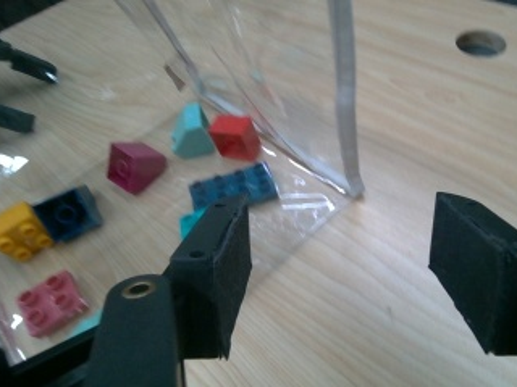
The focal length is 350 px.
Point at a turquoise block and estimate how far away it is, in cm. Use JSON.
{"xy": [191, 139], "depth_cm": 28.8}
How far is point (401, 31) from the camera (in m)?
0.386
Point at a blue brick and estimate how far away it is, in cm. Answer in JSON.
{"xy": [68, 213], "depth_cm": 26.4}
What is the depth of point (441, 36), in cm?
37.4
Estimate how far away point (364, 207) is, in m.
0.261
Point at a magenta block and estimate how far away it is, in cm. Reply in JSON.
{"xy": [136, 165], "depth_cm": 27.3}
